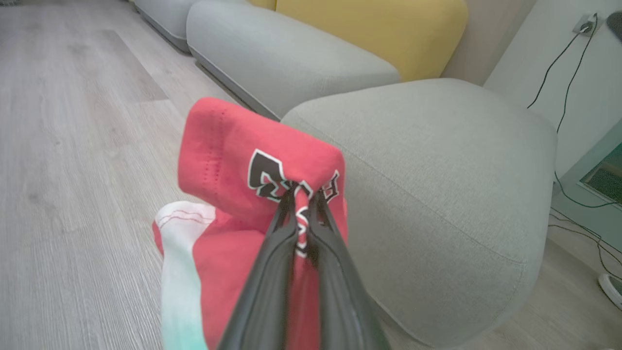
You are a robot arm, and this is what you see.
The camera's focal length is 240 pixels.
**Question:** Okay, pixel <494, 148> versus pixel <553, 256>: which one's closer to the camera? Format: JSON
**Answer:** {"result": "pixel <494, 148>"}

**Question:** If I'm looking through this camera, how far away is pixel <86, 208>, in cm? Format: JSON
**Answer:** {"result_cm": 60.3}

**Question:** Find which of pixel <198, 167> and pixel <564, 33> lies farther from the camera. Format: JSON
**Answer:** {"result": "pixel <564, 33>"}

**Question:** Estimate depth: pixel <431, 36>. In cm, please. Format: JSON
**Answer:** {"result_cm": 104.5}

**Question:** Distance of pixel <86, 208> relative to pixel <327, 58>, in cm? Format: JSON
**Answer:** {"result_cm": 88.2}

